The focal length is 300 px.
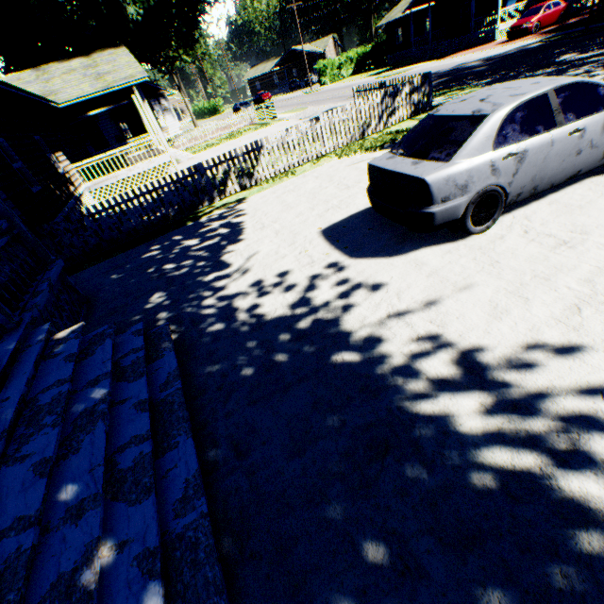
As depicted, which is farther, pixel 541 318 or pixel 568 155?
pixel 568 155

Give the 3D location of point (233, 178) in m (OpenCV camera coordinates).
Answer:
(-2.28, -4.11, 10.08)

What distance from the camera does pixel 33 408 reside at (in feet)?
9.94

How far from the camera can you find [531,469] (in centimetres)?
218

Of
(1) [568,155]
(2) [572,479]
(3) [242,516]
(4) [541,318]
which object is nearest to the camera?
(2) [572,479]

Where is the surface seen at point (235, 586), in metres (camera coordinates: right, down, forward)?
(-0.47, 2.00, 2.12)

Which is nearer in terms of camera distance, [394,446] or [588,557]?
[588,557]

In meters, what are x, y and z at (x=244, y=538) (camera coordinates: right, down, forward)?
(-0.44, 1.83, 2.33)

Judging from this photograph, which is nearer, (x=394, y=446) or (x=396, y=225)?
(x=394, y=446)

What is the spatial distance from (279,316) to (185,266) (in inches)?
135

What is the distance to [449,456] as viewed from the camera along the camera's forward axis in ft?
7.83

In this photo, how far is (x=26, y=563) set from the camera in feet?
6.10

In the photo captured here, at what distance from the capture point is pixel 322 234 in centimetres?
611

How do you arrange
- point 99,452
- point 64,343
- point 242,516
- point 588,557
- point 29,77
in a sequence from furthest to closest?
point 29,77 > point 64,343 > point 99,452 > point 242,516 > point 588,557

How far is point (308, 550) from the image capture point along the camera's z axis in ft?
7.11

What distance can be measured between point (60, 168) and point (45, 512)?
16814 millimetres

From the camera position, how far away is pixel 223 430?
3.14 meters

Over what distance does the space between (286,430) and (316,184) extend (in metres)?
7.50

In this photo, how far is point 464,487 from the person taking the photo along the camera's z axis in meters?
2.20

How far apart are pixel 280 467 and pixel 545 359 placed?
8.59 feet

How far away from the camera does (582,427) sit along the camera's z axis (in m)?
2.29

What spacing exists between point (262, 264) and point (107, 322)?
123 inches

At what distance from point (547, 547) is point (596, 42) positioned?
2147 cm
